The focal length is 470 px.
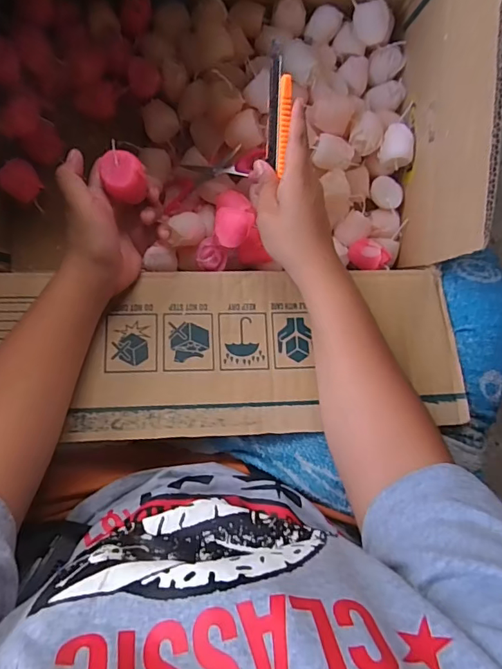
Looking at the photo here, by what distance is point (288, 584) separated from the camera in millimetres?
245

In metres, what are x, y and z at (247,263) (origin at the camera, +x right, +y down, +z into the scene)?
(-0.004, -0.077, 0.513)

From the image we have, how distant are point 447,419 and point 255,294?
210 mm

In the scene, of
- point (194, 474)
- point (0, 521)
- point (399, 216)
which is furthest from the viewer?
point (399, 216)

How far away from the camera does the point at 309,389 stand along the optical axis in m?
0.43

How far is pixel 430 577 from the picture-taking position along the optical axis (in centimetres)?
26.9

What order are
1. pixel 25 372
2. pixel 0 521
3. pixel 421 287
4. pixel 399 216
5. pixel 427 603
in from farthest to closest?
1. pixel 399 216
2. pixel 421 287
3. pixel 25 372
4. pixel 0 521
5. pixel 427 603

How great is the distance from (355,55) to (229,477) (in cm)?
47.7

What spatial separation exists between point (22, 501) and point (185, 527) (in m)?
0.12

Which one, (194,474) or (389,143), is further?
(389,143)

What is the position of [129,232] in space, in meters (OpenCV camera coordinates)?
(-0.112, -0.094, 0.432)

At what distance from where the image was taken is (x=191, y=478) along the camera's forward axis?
1.300 feet

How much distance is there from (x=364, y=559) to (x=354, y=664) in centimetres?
8.9

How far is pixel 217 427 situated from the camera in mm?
414

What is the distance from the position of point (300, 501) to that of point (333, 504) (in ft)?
0.12

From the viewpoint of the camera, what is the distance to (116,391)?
0.41 m

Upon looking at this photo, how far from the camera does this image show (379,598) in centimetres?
26.0

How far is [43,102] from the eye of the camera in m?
0.50

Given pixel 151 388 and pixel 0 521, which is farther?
pixel 151 388

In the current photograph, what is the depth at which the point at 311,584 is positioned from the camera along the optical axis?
0.25 m

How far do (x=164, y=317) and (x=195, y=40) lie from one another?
0.31 m

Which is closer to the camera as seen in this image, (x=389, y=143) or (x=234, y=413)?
(x=234, y=413)

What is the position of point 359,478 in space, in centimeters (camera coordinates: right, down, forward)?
(8.5, 11.3, 37.4)
